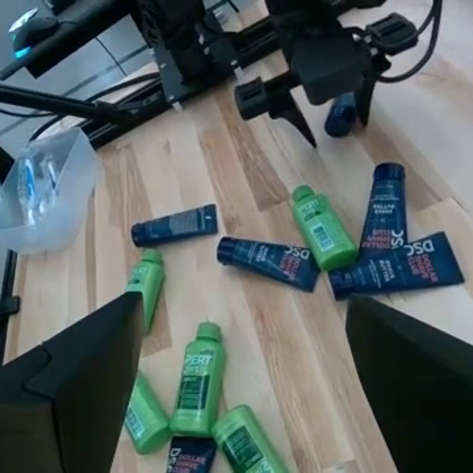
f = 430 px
From the camera's view, if a tape measure were pulled out from the dark navy tube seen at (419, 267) to reach the gripper, which way would it extend, right or left?
left

From the viewpoint of someone looking back toward the camera, is the dark navy tube left of the green bottle seen at (200, 385)?
yes

